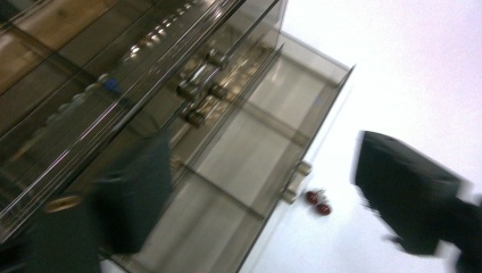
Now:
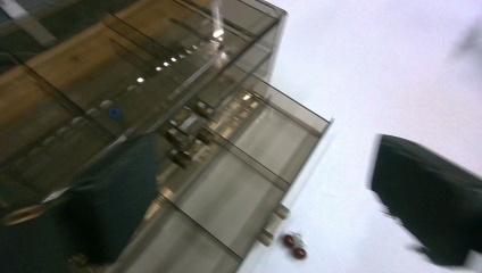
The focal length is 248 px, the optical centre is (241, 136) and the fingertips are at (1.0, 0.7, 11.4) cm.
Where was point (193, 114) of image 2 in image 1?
[205, 63]
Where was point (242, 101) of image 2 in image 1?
[250, 55]
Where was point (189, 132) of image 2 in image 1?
[200, 85]
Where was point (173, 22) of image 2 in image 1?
out of view
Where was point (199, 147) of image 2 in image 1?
[212, 104]
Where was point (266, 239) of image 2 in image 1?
[289, 197]
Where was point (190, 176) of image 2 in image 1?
[204, 137]
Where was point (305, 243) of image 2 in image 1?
[328, 198]
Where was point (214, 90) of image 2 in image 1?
[225, 36]
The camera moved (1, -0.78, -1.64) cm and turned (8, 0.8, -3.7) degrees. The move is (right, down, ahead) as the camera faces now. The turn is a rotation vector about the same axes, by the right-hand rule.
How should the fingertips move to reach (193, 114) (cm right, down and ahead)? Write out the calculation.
In image 1: (205, 63)
Lens distortion: small
Without the rotation = (205, 63) rotated by (-8, -0.8, 3.7) degrees = (206, 97)
Disparity in y = 97 - 114 = -17 px
Pixels from centre = 97 - 136 = -39 px
Depth = (focal length · move down - pixels from centre · move ahead) / disparity = (248 · (-0.78) - (-39) · (-1.64)) / (-17) = (-193.44 - 63.96) / (-17) = -257.4 / (-17) = 15.1 cm
Right of the camera = (x - centre x) · depth / focal length = (193 - 241) · 15.1 / 248 = -2.9 cm
Down from the camera = (y - centre y) · depth / focal length = (114 - 136) · 15.1 / 248 = -1.3 cm
Offset = (right, down, depth) - fingertips = (-2.9, -1.3, 15.1) - (1.0, 0.7, 11.4) = (-3.9, -2.0, 3.7) cm
Between the fingers? no
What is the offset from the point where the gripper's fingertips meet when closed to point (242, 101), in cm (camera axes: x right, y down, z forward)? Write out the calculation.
In image 1: (250, 55)
Lens distortion: small
Without the rotation = (250, 55) rotated by (-8, -0.8, 3.7) degrees = (250, 92)
Disparity in y = 92 - 101 = -9 px, too small to triangulate
Estimated depth ≈ 23.5 cm
Right of the camera = (x - centre x) · depth / focal length = (242 - 241) · 23.5 / 248 = 0.1 cm
Down from the camera = (y - centre y) · depth / focal length = (101 - 136) · 23.5 / 248 = -3.3 cm
Offset = (right, down, depth) - fingertips = (0.1, -3.3, 23.5) - (1.0, 0.7, 11.4) = (-0.9, -4.0, 12.1) cm
Between the fingers? no
